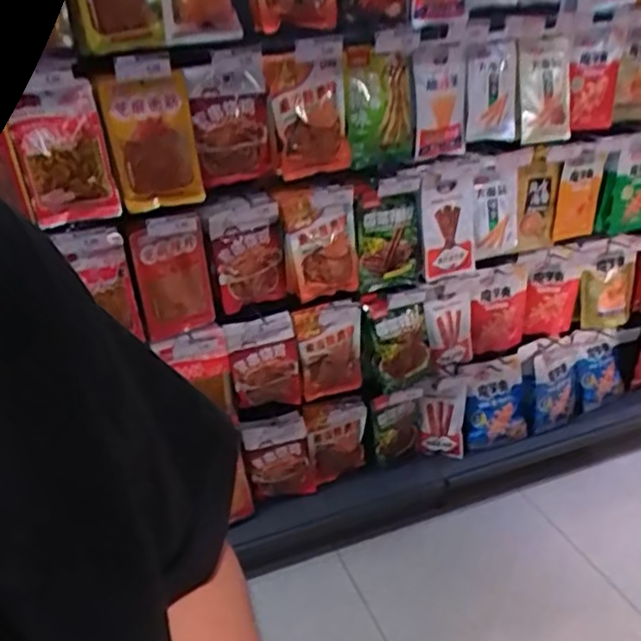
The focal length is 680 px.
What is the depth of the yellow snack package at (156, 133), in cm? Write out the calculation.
Edges: (111, 74), (136, 214)
Real size ~ 29.3 cm
Size in pixels = sqrt((136 - 111)**2 + (214 - 74)**2) = 142 px
Depth = focal length * real size / size in pixels = 680 * 29.3 / 142 = 140.3 cm
